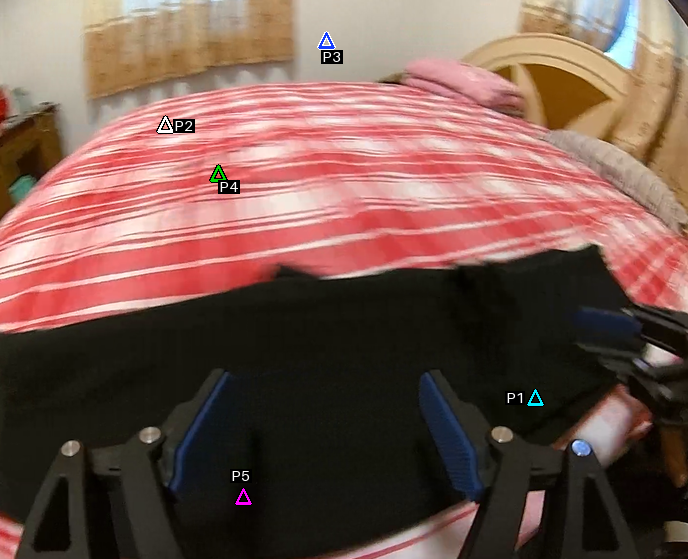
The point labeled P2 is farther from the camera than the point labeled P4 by 8.8 inches.
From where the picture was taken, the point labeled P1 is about 5.9 inches away.
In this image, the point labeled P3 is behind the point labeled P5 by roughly 63.6 inches.
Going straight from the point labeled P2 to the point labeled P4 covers 16.7 inches.
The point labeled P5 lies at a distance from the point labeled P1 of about 6.8 inches.
